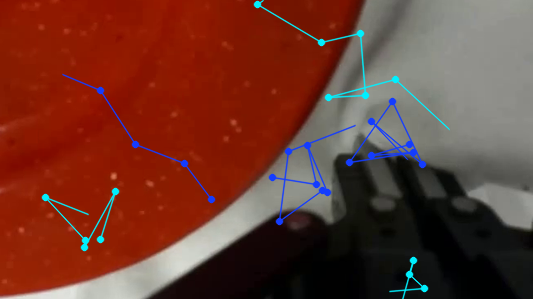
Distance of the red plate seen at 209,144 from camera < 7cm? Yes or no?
no

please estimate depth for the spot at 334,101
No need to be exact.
around 16cm

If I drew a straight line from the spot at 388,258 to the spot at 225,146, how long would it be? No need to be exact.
around 6cm

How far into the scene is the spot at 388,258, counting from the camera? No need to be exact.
around 10cm

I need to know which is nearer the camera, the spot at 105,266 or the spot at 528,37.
the spot at 528,37

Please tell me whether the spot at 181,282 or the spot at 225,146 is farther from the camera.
the spot at 225,146

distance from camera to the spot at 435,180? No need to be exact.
around 15cm

